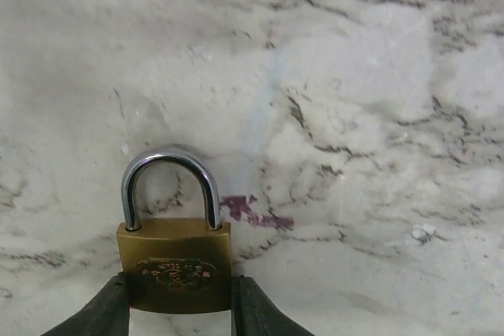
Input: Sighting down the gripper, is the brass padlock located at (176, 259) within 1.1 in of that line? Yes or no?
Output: Yes
